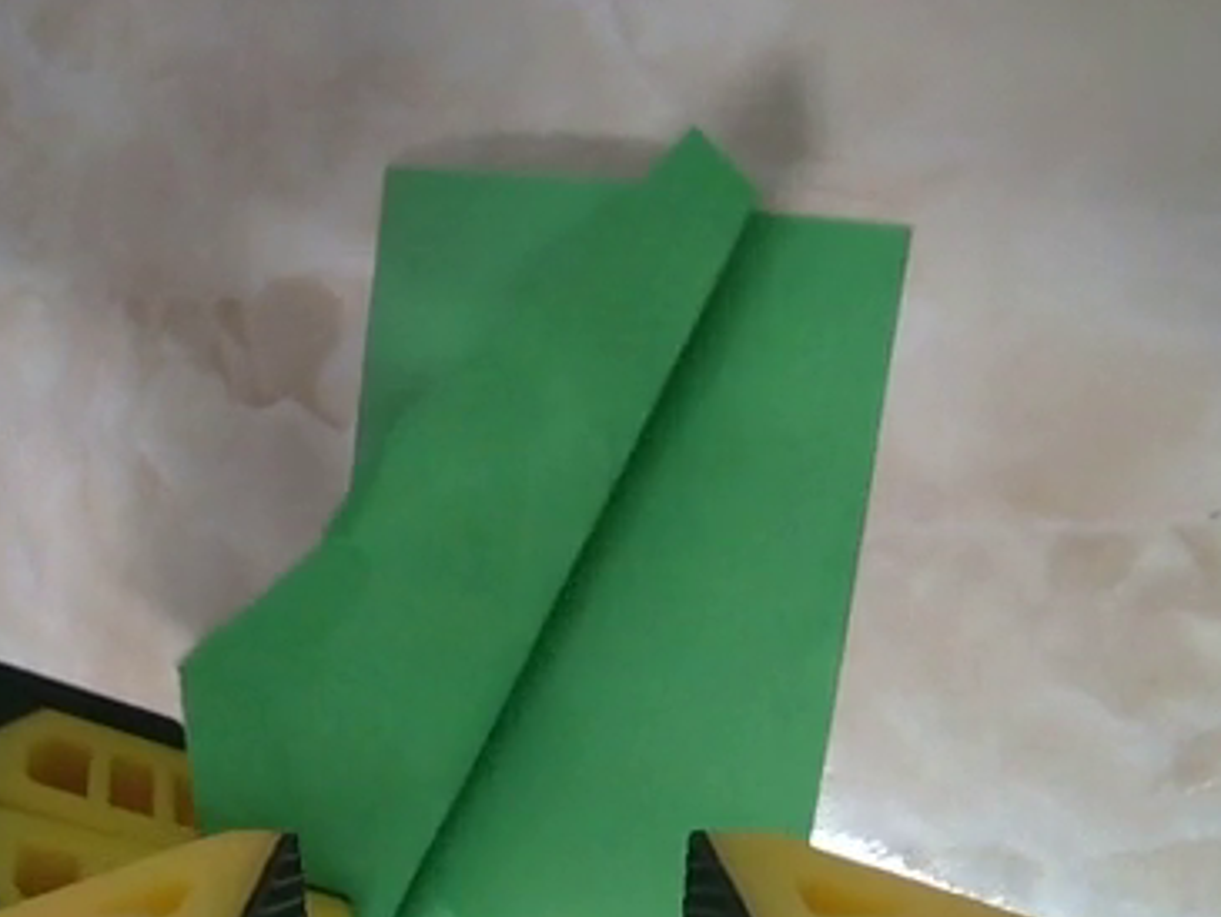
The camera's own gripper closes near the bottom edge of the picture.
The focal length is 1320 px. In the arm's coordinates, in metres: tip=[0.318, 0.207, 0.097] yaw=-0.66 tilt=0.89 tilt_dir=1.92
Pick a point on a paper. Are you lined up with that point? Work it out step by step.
Paper: pixel (590, 590)
Spot straight below the gripper: (1024, 691)
Offset right in the picture ≈ -0.064 m
Offset up in the picture ≈ 0.005 m
Picture right, in the arm's axes = (cos(yaw), sin(yaw)) = (cos(-0.66), sin(-0.66)) = (0.790, -0.613)
Picture up, in the arm's axes = (-sin(yaw), cos(yaw)) = (0.613, 0.790)
Move = offset right * picture right + offset up * picture up = -0.064 * (0.790, -0.613) + 0.005 * (0.613, 0.790) = (-0.047, 0.043) m
Target = tip + move = (0.318, 0.207) + (-0.047, 0.043) = (0.271, 0.250) m
Length of the move = sqrt((-0.047)^2 + 0.043^2) = 0.064 m
Lined up (within 0.02 m)? 0.064 >= 0.02, so no
